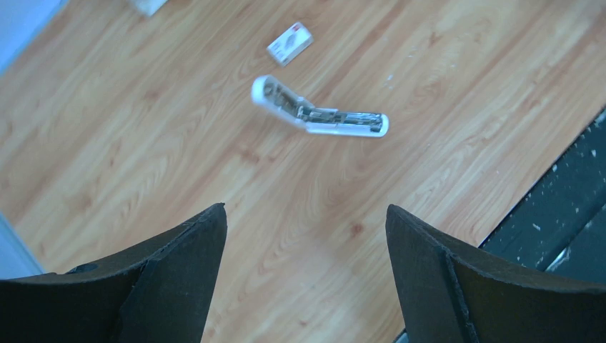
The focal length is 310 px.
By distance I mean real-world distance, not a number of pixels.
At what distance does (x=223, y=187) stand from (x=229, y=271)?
0.11 meters

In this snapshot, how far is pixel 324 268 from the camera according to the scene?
379 mm

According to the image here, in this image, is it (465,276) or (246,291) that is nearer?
(465,276)

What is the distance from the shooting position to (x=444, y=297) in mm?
87

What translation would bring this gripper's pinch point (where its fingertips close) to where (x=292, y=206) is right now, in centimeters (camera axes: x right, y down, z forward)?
(-1.9, 2.4, 24.6)

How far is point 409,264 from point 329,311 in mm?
286

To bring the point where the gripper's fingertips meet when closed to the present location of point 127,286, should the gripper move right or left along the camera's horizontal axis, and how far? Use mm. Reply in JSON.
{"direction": "left", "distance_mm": 37}

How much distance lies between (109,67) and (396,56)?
428 mm

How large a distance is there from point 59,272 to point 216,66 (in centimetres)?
37.1

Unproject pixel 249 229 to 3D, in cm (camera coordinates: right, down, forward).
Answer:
(-7.6, 7.2, 40.1)

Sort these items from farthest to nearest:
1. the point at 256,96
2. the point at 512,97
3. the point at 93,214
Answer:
the point at 93,214 → the point at 512,97 → the point at 256,96

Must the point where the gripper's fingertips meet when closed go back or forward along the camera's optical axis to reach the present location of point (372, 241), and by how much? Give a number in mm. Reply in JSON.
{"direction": "forward", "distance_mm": 225}

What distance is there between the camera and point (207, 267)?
11.9cm

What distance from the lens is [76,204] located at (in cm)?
44.8

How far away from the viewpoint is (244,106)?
0.43 m

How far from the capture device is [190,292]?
0.334 feet

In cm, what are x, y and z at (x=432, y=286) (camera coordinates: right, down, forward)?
(3.8, 3.5, 9.5)

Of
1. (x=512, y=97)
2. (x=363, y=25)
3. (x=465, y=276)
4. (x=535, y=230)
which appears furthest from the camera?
(x=363, y=25)

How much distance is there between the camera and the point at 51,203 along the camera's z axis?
17.92 inches

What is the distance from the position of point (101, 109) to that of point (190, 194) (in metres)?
0.20

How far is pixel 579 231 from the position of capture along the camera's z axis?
33.6 centimetres

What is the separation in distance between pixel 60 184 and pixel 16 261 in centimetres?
13.9

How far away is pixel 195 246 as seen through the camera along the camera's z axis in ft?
0.35

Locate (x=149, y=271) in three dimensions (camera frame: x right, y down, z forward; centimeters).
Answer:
(-3.9, 2.4, 7.5)

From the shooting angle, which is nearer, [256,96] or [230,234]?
[256,96]

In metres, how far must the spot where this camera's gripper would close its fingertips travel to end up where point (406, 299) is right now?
0.06

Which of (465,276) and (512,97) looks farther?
(512,97)
